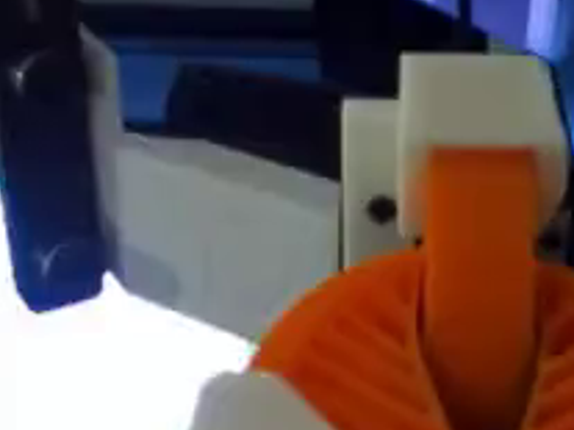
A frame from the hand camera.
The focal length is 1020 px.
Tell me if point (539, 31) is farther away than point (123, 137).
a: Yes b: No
a

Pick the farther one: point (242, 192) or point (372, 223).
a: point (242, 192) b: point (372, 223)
a

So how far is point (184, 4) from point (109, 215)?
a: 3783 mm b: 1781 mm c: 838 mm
a

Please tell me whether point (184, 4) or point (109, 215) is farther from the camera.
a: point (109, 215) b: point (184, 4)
b

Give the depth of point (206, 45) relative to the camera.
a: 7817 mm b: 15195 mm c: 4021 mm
c

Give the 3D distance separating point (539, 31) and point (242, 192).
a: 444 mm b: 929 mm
b

